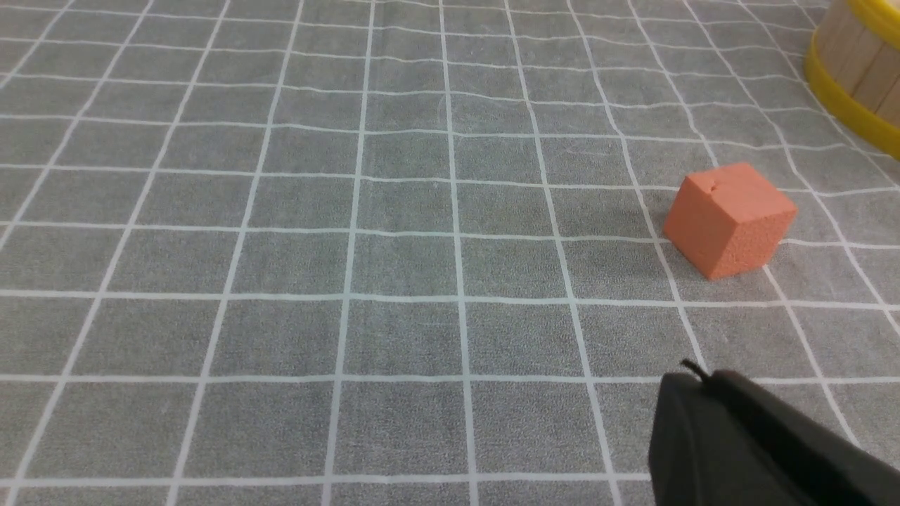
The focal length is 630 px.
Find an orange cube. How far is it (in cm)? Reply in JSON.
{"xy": [727, 219], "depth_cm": 27.3}
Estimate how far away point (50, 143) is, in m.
0.318
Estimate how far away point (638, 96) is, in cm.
40.4
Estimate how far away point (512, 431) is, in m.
0.230
